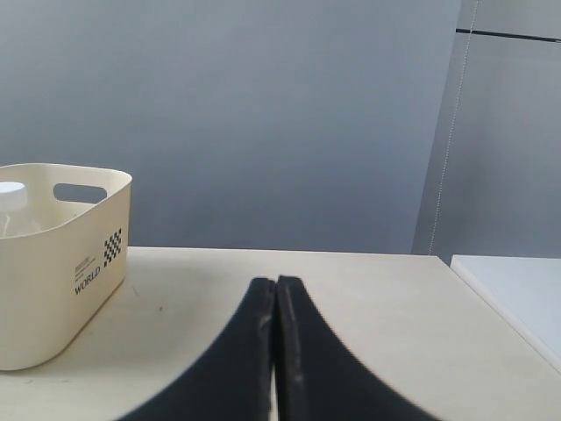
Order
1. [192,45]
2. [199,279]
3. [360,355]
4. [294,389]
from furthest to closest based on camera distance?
[192,45] → [199,279] → [360,355] → [294,389]

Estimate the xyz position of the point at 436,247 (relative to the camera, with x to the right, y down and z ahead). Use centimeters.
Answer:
(38.0, 13.4, 104.8)

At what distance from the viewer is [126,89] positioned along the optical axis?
855mm

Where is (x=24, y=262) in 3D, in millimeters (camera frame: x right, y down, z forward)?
(-218, 60, 373)

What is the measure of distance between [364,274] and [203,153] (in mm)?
438

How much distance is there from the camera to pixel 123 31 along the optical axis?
2.694 feet

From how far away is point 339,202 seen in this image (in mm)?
946

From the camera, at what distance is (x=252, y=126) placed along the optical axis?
885 mm

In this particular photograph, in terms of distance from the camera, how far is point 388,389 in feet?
0.23

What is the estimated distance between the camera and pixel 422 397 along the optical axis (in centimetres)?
41.0

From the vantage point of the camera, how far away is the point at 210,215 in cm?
94.5

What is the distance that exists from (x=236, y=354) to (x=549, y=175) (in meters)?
1.11

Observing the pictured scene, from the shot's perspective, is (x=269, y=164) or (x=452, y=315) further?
(x=269, y=164)

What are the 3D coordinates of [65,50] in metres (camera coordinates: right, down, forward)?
(-0.407, -0.269, 0.829)

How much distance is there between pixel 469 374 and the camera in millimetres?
445

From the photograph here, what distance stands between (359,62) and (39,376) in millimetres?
728

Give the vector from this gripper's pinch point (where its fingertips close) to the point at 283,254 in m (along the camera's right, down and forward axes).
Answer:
(0.007, 0.066, 0.556)

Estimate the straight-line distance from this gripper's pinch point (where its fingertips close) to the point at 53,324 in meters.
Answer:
0.38

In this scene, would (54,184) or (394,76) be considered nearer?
(54,184)

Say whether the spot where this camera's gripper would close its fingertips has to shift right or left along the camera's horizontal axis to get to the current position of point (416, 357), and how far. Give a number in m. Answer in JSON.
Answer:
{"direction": "right", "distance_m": 0.147}

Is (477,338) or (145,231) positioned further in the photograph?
(145,231)

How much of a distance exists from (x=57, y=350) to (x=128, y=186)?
0.20 meters

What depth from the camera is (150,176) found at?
912mm

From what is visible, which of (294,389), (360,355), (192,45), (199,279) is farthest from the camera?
(192,45)

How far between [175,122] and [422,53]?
0.51 metres

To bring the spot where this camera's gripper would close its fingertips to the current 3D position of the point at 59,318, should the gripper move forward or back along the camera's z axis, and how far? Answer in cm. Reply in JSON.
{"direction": "forward", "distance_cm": 30.1}

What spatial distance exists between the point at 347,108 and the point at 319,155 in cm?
11.2
